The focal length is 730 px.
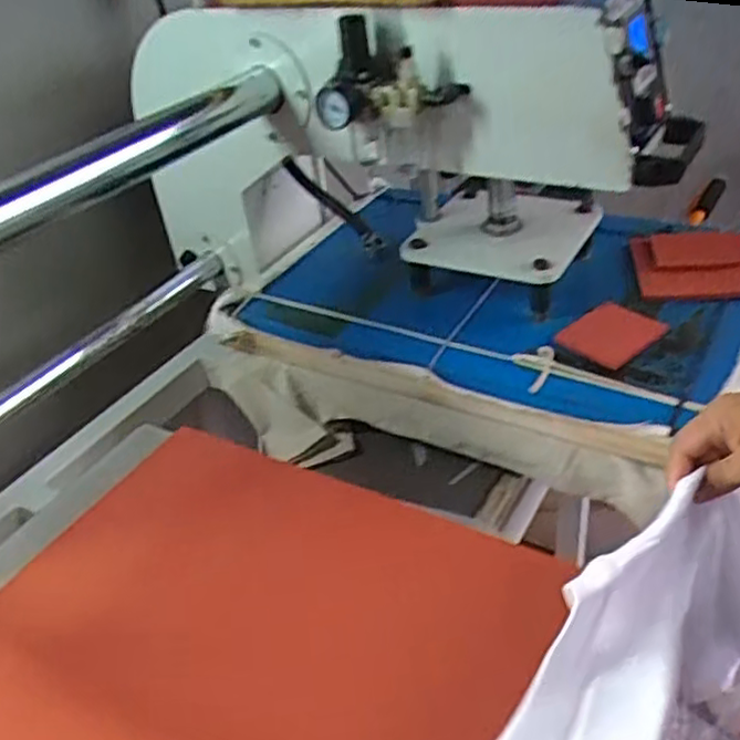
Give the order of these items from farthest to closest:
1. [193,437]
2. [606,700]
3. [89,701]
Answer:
[193,437] → [89,701] → [606,700]

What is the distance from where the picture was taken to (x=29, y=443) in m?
0.89

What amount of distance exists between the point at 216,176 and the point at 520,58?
0.35 m

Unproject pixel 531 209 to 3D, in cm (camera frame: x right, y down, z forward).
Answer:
(19.5, -19.4, 88.6)

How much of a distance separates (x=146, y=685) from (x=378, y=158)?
543mm

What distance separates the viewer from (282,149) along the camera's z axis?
34.39 inches

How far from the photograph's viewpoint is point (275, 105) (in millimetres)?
805

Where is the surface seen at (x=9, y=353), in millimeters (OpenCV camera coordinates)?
(-522, -24, 1063)

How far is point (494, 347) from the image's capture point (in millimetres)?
795

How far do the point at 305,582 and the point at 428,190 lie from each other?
0.48 metres

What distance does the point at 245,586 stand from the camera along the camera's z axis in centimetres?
64.3

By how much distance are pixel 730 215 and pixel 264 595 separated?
1.54 meters

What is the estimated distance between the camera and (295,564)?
0.67m

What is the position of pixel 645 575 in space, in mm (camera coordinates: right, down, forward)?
(178, 133, 475)

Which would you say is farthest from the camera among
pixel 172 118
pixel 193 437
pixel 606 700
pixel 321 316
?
pixel 321 316

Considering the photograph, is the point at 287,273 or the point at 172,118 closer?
the point at 172,118

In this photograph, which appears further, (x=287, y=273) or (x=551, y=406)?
(x=287, y=273)

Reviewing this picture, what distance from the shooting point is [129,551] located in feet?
2.10

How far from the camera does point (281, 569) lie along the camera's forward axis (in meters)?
0.66

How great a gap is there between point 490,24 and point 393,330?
0.33m

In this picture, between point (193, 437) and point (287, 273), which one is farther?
point (287, 273)

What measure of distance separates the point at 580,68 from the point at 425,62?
170mm

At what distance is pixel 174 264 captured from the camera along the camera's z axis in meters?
1.06
